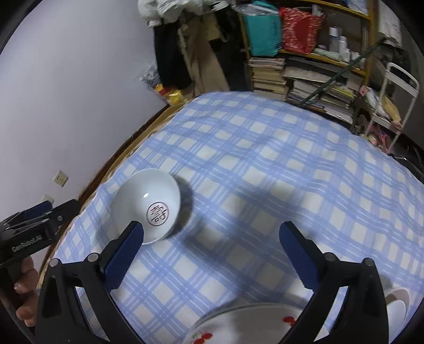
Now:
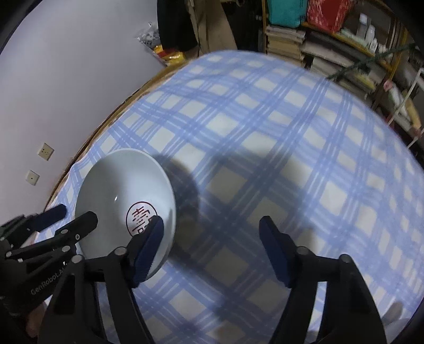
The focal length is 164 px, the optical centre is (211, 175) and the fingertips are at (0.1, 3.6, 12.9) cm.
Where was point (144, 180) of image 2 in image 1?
[159, 188]
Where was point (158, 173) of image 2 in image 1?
[169, 181]
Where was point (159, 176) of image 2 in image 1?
[171, 183]
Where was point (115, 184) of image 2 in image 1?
[138, 192]
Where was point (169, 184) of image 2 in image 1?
[177, 188]
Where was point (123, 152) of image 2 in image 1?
[144, 171]
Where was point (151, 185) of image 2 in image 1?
[165, 191]
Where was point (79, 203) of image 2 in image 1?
[114, 209]
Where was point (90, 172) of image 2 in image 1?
[120, 187]
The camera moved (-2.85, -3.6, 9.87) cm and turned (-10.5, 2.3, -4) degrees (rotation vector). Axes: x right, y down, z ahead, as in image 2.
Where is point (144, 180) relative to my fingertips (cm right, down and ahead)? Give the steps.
Match in image 1: (159, 188)
Lens distortion: small
With the camera's turn undone = (159, 188) rotated by (10.5, -2.3, 4) degrees = (152, 154)
Parallax in y = 154 - 180 = -26 px
Pixels from centre = 154 - 175 = -21 px
Depth = (focal length · move down - pixels from centre · move ahead) / parallax = (164 · (-3.6) - (-21) · 9.87) / (-26) = (-590.4 - (-207.27)) / (-26) = -383.13 / (-26) = 14.7 cm
Right of the camera ≈ -6.4 cm
Down from the camera ≈ 0.5 cm
From the fingertips = (right, down, depth) - fingertips = (-6.4, 0.5, 14.7) - (0.1, 3.6, 12.9) = (-6.5, -3.1, 1.8) cm
If I closed now, would that point be between the fingertips? no
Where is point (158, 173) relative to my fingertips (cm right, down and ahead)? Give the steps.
Match in image 1: (169, 181)
Lens distortion: small
With the camera's turn undone = (169, 181) rotated by (10.5, -2.3, 4) degrees = (162, 147)
Parallax in y = 147 - 173 = -26 px
Pixels from centre = 147 - 175 = -28 px
Depth = (focal length · move down - pixels from centre · move ahead) / parallax = (164 · (-3.6) - (-28) · 9.87) / (-26) = (-590.4 - (-276.36)) / (-26) = -314.04 / (-26) = 12.1 cm
Right of the camera ≈ -4.1 cm
Down from the camera ≈ -0.2 cm
From the fingertips = (right, down, depth) - fingertips = (-4.1, -0.2, 12.1) - (0.1, 3.6, 12.9) = (-4.2, -3.8, -0.8) cm
If I closed now, would that point be between the fingertips? no
